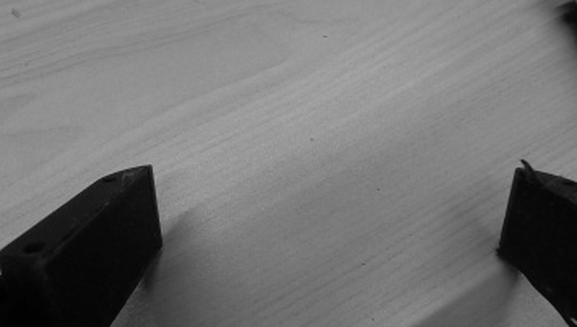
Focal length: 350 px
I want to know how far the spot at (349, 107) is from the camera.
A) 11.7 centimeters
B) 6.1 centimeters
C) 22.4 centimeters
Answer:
A)
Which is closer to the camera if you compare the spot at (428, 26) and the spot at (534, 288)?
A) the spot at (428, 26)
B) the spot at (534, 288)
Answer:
B)
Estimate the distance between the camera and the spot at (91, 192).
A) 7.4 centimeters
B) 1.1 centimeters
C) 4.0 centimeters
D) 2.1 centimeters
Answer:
A)
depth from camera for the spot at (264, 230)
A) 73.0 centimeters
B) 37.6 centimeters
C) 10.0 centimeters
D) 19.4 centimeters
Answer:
C)
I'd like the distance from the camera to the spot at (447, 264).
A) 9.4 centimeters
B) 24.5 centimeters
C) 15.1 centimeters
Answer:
A)
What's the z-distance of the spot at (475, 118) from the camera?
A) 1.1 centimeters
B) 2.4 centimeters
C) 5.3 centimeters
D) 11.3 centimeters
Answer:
D)
